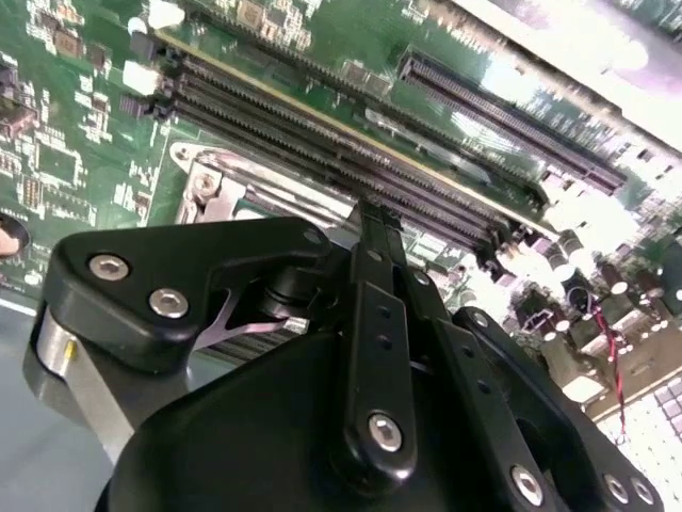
ok so the point at x=447, y=32 and the point at x=44, y=123, which one is further away from the camera in this shot
=> point at x=44, y=123
ok so the point at x=179, y=416 and the point at x=603, y=303, which one is further away from the camera in this shot
=> point at x=603, y=303
ok so the point at x=612, y=427 and the point at x=108, y=110, which one is further away from the camera in this shot
=> point at x=612, y=427
How far are the point at x=108, y=110 and the point at x=44, y=123 from each other in m? A rough figure will do. Number only.
=> 0.03
Kindly provide the distance between the point at x=603, y=303 and the point at x=447, y=32. (Unit: m) A rough figure will do. Number only.
=> 0.14
What distance is there between the point at x=612, y=427 and the point at x=179, y=416 in m? A rough figure will do. Number only.
=> 0.20
Depth estimate for the point at x=679, y=361, please. (Unit: m) A rough figure will do. Number only.
=> 0.17
